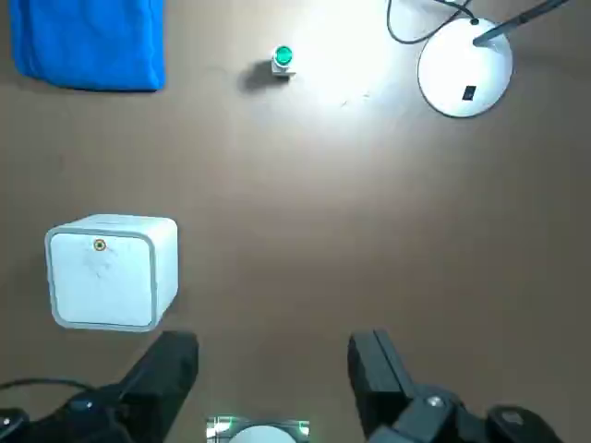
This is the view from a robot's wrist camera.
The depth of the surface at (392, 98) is 548 mm.
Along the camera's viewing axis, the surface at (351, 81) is 541 mm out.
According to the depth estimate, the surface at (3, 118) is 547 mm from the camera.
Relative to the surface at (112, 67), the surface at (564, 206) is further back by 88 mm.
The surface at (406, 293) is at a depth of 626 mm.
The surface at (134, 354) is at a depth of 649 mm.
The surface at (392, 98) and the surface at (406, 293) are 327 mm apart.
